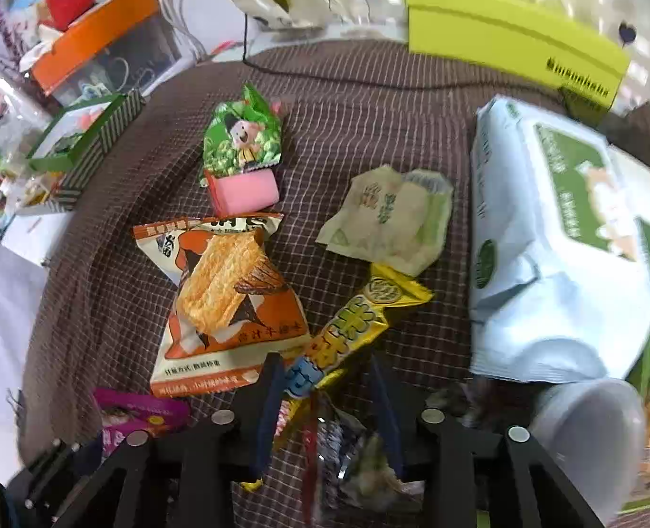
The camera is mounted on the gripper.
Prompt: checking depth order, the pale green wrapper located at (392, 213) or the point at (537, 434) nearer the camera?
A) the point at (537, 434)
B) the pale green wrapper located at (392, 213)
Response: A

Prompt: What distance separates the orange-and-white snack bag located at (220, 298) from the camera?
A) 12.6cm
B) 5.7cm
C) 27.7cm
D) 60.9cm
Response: A

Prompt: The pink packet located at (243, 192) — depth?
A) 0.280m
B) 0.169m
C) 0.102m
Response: B

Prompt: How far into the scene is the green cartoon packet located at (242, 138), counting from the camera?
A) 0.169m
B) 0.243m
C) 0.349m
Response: A

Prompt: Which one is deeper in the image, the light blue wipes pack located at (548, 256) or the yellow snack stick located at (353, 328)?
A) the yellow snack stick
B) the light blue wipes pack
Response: A

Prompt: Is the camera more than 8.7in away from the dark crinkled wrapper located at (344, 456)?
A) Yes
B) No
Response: B

